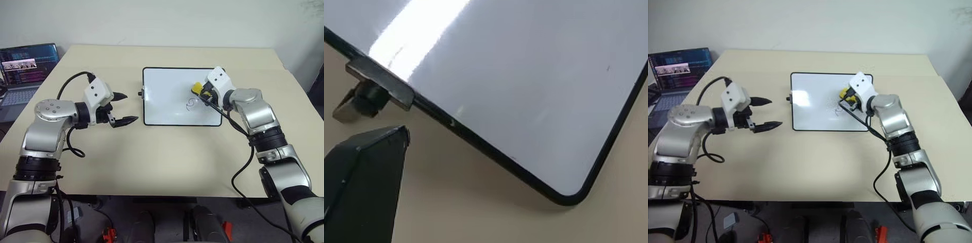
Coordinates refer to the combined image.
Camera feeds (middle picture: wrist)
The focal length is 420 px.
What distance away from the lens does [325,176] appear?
2.78 inches

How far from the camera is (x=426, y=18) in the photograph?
0.199 metres

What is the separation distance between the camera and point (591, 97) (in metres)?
0.218

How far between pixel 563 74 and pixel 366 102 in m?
0.099

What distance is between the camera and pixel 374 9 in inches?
7.57

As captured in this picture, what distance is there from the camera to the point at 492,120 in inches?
7.92

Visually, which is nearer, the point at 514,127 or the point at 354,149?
the point at 354,149

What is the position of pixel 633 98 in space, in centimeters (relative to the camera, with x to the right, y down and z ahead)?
(8.1, -1.3, 22.5)

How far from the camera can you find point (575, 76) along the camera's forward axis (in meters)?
0.217

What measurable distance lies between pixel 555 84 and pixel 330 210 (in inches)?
6.44

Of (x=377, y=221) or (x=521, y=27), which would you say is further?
(x=521, y=27)

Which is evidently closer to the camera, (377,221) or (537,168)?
(377,221)

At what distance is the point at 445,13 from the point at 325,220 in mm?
155

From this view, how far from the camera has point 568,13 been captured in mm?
223

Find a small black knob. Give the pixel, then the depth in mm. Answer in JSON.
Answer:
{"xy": [367, 98], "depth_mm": 180}

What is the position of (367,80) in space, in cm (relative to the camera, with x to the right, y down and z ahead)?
(-5.1, -1.8, 18.2)

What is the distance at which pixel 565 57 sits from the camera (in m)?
0.218
